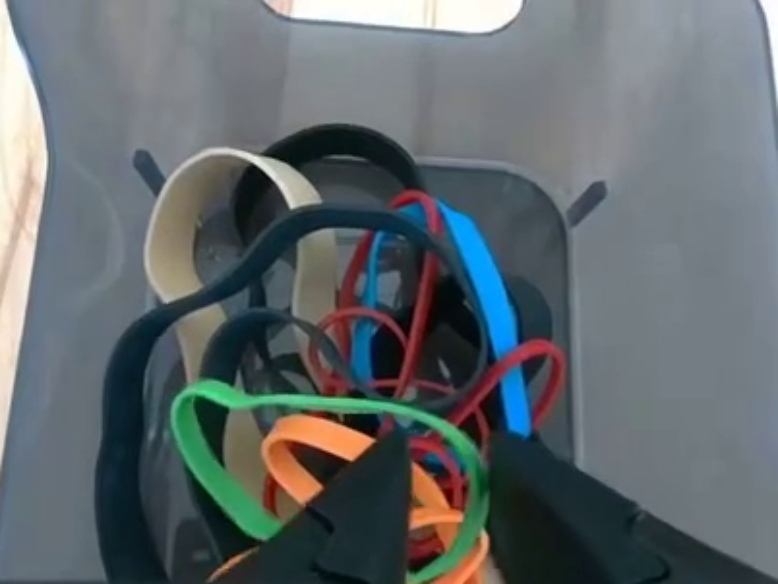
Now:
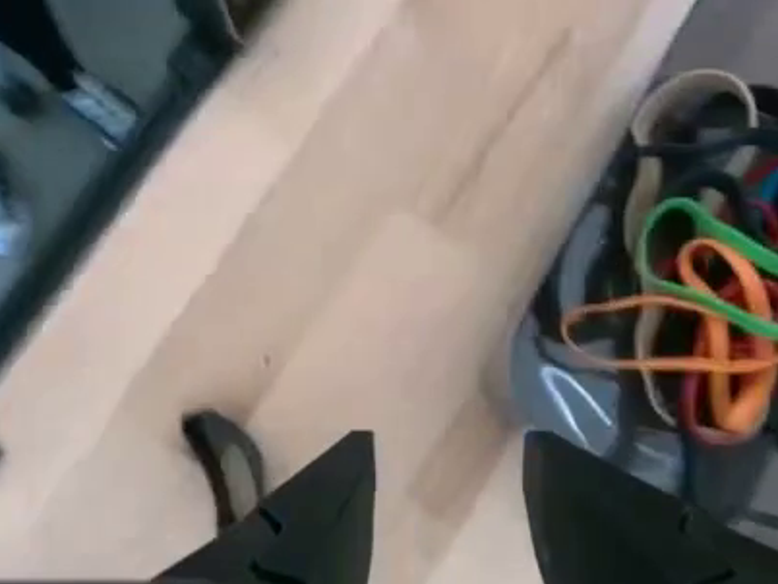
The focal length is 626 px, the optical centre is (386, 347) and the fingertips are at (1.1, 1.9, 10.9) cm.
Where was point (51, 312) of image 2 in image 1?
out of view
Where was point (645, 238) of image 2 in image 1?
[207, 461]
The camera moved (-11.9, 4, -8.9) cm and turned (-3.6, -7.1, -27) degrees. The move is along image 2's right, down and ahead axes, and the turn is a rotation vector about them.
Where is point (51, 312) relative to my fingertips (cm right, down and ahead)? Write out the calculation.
Match in image 1: out of view, so can't triangulate
Estimated depth: about 25.0 cm
Right of the camera = (x - centre x) * depth / focal length = (51 - 386) * 25.0 / 626 = -13.4 cm
Down from the camera = (y - centre y) * depth / focal length = (312 - 347) * 25.0 / 626 = -1.4 cm
Offset = (right, down, depth) - fingertips = (-13.4, -1.4, 25.0) - (1.1, 1.9, 10.9) = (-14.5, -3.3, 14.1) cm
Between the fingers? no
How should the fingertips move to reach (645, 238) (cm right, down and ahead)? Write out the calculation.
Match in image 1: (207, 461)
Lens distortion: small
With the camera's turn undone = (207, 461) rotated by (3.6, 7.1, 27) degrees = (265, 347)
Parallax in x = 265 - 645 = -380 px
Pixels from centre = 265 - 386 = -121 px
Depth = (focal length * move right - pixels from centre * move ahead) / parallax = (626 * (-11.9) - (-121) * (-8.9)) / (-380) = (-7449.4 - 1076.9) / (-380) = -8526.3 / (-380) = 22.4 cm
Right of the camera = (x - centre x) * depth / focal length = (645 - 386) * 22.4 / 626 = 9.3 cm
Down from the camera = (y - centre y) * depth / focal length = (238 - 347) * 22.4 / 626 = -3.9 cm
Offset = (right, down, depth) - fingertips = (9.3, -3.9, 22.4) - (1.1, 1.9, 10.9) = (8.2, -5.8, 11.5) cm
Between the fingers? no
